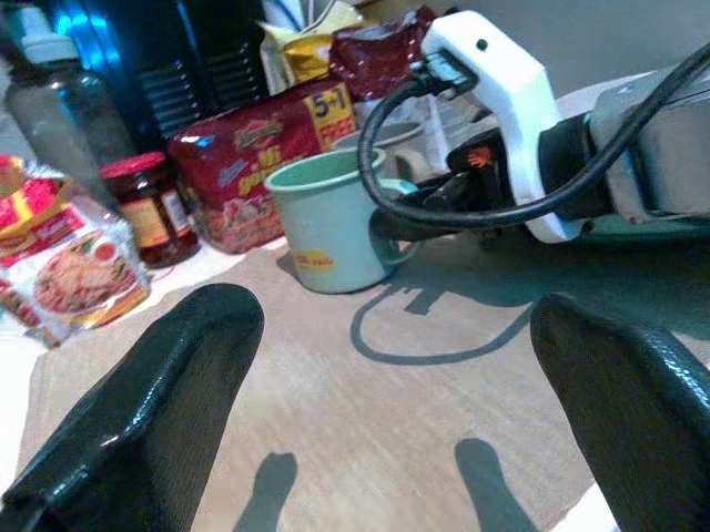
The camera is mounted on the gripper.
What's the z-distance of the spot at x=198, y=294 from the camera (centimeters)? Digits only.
8.8
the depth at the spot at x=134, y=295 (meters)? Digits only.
0.384
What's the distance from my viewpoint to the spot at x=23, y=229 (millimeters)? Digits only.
331
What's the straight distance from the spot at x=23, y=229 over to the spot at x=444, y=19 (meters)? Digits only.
0.326
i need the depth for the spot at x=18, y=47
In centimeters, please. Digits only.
39.9
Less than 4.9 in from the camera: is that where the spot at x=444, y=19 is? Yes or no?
no
